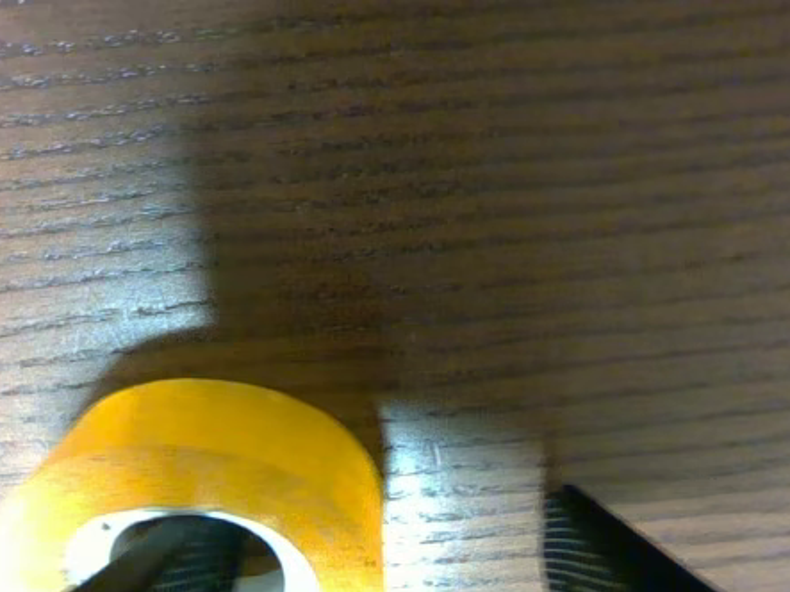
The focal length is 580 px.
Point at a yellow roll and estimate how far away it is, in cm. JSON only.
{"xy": [214, 448], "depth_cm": 7.7}
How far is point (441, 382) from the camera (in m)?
0.092
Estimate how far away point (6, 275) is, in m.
0.085
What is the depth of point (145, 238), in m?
0.083
